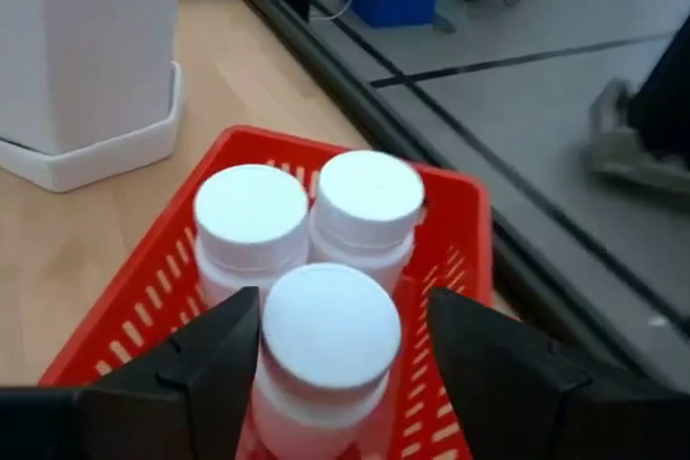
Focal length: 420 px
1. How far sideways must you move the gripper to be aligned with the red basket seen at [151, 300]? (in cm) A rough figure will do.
left by 6 cm
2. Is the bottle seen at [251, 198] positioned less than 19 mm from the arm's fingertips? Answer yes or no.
no
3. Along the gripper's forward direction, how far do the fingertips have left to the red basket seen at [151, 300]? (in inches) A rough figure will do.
1 in
